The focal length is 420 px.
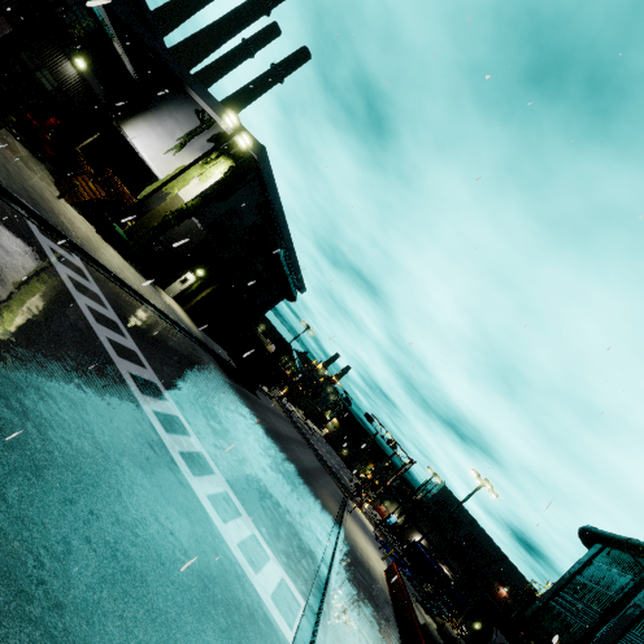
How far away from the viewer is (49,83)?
23.4 metres

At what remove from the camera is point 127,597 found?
18.1 ft

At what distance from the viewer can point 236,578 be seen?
8.90 meters

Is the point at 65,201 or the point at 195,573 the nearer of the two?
the point at 195,573

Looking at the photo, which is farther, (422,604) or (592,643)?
(422,604)

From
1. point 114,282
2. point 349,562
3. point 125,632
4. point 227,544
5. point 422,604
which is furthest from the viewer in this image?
point 422,604

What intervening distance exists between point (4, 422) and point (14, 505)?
1.39 m

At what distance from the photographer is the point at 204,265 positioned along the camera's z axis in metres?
31.1

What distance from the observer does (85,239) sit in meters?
17.9

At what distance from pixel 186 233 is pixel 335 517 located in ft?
74.7

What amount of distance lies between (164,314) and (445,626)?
24.7 metres

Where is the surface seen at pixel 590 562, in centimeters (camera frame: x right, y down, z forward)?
(1974, 1784, 3228)

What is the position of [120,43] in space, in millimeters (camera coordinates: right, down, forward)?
(-13844, -19005, 27338)

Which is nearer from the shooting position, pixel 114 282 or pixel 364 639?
pixel 364 639

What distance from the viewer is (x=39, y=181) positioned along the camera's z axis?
59.0 ft

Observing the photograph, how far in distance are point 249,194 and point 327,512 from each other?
2229 cm

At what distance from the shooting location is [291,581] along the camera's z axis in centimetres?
1194

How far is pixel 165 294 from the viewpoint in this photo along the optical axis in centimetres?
3009

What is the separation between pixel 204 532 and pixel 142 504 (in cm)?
210

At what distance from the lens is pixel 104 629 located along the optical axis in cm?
481

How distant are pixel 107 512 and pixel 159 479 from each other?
2454mm

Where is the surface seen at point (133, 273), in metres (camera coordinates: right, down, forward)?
(-11.01, -2.86, 23.37)

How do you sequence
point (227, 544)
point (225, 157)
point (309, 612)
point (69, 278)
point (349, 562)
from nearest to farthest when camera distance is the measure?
point (227, 544), point (309, 612), point (69, 278), point (349, 562), point (225, 157)
